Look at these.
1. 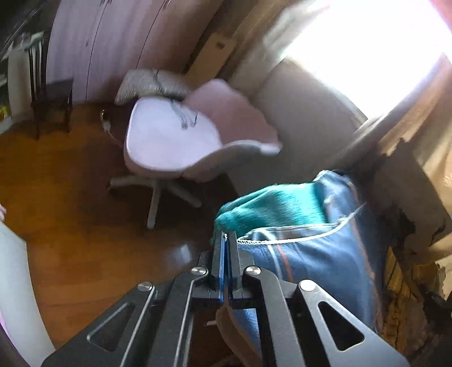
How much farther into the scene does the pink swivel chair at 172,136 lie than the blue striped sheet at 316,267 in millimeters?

roughly 443 mm

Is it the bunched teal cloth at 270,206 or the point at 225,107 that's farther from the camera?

the point at 225,107

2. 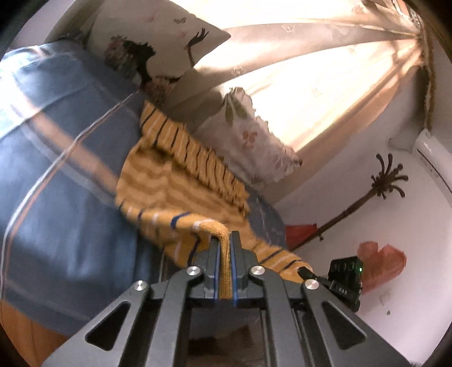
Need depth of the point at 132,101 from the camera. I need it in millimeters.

roughly 341 mm

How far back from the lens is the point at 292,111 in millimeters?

roughly 603 mm

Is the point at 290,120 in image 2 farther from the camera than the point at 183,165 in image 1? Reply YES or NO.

YES

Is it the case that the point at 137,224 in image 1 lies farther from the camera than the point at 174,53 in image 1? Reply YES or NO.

NO

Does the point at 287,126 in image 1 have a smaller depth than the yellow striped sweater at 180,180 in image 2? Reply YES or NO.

NO

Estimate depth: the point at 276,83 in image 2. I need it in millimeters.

roughly 505 mm

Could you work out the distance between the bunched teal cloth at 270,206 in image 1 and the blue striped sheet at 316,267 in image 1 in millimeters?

roughly 88 mm

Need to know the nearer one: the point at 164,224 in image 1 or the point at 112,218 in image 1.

the point at 112,218 in image 1

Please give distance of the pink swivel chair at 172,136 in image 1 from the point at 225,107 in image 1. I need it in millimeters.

roughly 329 mm

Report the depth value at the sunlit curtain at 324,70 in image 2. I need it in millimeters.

roughly 468 mm

